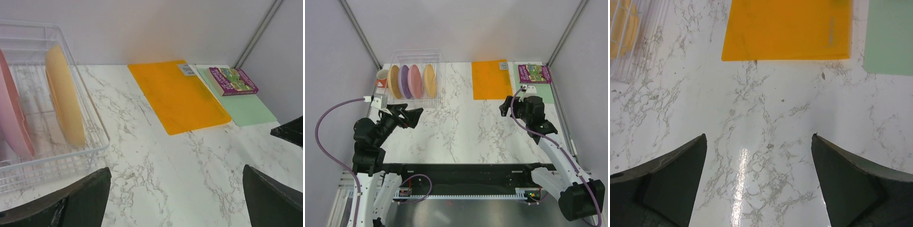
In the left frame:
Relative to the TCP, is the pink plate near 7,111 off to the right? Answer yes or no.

no

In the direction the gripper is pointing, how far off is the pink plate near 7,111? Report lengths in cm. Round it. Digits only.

16

